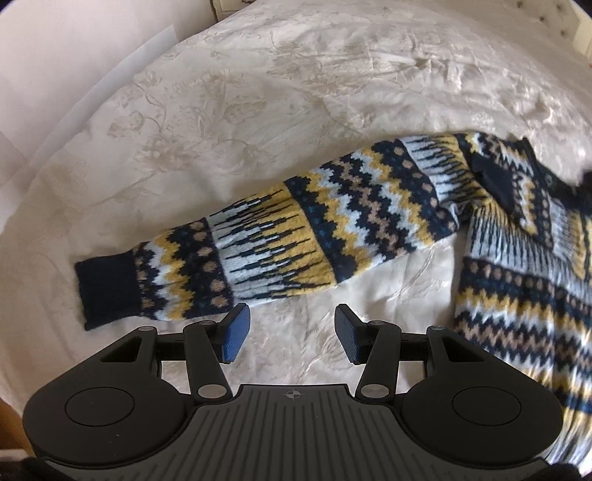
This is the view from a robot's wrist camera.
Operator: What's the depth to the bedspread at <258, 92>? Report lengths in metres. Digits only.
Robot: 0.323
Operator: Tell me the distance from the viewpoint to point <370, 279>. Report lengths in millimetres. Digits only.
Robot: 236
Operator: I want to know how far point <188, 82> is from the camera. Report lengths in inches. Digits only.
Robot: 12.8
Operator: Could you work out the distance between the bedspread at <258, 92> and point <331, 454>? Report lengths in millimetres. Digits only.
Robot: 379
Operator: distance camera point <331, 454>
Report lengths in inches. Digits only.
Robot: 1.7
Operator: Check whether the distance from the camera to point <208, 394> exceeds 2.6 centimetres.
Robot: yes
